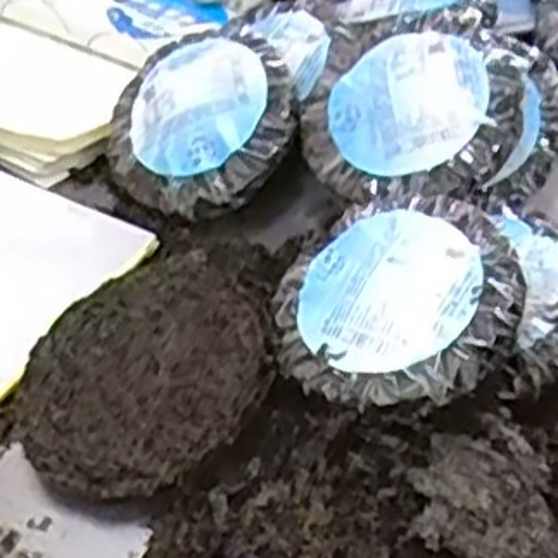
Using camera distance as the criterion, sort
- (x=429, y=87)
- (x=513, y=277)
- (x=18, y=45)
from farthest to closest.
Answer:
(x=18, y=45) > (x=429, y=87) > (x=513, y=277)

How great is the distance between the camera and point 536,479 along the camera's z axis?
2.313ft

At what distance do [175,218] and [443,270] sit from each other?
11.97 inches

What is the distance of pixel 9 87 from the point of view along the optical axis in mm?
1246

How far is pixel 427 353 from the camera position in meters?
0.730

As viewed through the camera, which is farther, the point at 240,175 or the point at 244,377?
the point at 240,175

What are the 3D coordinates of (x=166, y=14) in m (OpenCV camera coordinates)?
(-0.125, -0.295, 1.128)

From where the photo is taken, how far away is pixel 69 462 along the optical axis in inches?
30.48

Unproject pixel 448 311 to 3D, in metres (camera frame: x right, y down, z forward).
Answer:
(0.126, 0.024, 0.743)

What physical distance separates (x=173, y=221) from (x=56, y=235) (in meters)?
0.121

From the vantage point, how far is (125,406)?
2.603 ft

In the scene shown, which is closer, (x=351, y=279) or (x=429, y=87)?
(x=351, y=279)

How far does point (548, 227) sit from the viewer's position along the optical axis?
83.6 cm

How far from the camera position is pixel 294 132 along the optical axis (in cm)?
93.0

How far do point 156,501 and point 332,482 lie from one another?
13.7 cm

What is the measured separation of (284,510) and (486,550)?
14.2 cm

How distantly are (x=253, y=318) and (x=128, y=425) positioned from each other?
0.414ft

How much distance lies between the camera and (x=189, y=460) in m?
0.750

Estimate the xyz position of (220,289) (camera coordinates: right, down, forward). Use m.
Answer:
(-0.048, 0.008, 0.841)

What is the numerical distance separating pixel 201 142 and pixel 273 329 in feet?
0.700

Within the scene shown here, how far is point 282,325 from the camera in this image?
810mm

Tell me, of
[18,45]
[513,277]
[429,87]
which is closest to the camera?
[513,277]
